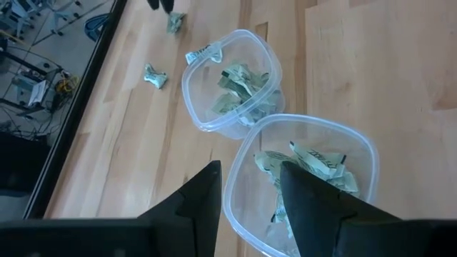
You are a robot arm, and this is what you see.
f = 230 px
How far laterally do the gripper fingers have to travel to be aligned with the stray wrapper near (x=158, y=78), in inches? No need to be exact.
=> 5 to the left
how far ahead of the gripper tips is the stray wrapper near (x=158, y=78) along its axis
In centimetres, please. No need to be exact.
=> 24
